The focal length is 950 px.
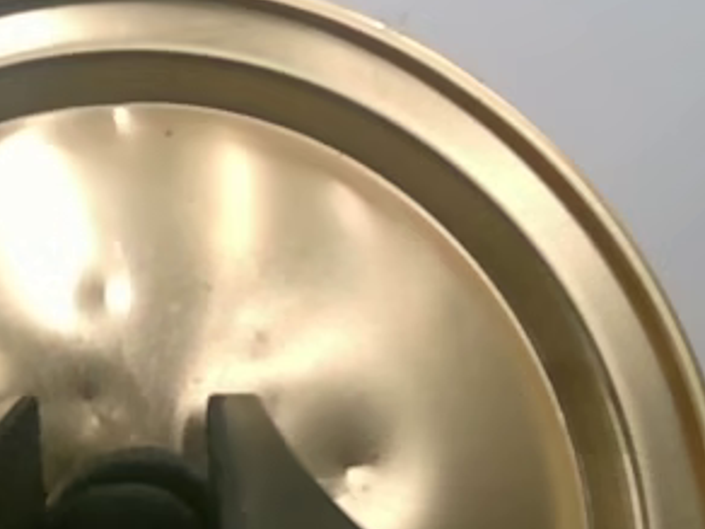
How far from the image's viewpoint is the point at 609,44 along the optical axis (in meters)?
0.412

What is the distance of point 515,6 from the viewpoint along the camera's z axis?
40.7 centimetres

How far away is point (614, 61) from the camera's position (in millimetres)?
412

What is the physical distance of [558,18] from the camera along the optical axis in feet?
1.343
